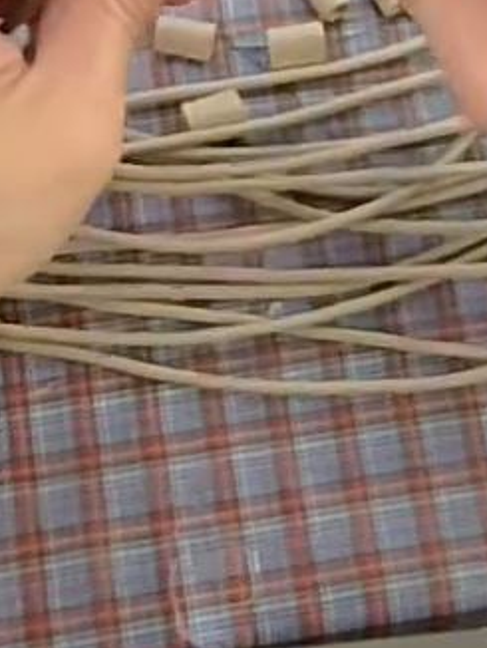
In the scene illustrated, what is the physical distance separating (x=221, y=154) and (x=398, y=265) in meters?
0.070

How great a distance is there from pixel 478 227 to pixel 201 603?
15.3 centimetres

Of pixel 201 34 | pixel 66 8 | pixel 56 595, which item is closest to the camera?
pixel 66 8

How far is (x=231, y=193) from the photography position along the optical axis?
37.4 cm

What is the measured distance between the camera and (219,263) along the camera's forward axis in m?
0.369

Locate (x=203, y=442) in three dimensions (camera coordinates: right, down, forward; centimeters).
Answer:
(-1.3, 3.8, 35.3)

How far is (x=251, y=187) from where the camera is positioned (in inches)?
14.62

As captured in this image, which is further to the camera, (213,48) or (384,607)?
(213,48)

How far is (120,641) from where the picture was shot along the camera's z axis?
1.107 feet

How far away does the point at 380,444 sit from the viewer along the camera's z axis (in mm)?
352

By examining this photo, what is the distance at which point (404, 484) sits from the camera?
1.145 ft

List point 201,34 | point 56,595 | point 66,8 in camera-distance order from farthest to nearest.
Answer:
point 201,34
point 56,595
point 66,8

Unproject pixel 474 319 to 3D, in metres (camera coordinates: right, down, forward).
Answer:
(0.077, -0.002, 0.365)

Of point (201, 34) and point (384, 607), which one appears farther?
point (201, 34)

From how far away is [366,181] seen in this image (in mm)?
372

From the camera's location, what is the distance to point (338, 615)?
0.338 m

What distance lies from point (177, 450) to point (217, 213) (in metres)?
0.082

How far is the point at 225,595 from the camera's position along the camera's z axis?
0.339 meters

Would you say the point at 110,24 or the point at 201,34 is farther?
the point at 201,34

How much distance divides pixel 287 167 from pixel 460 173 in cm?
5.9

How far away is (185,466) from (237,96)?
12.7 cm

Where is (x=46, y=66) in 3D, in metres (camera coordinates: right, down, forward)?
(-0.043, -0.057, 0.246)

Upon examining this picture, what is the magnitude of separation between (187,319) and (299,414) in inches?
1.89
